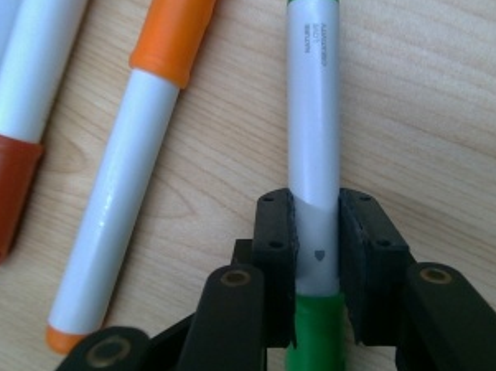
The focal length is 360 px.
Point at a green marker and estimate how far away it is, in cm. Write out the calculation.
Position in the image: (315, 360)
Edges: (292, 192), (338, 192)
Size in the image = 338 - 292 = 46 px
Real size ≈ 1.1 cm
Distance from the camera = focal length · real size / size in the image = 360 · 1.1 / 46 = 8.6 cm
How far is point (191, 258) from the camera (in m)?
0.116
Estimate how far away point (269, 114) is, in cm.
11.4
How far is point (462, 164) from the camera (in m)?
0.111
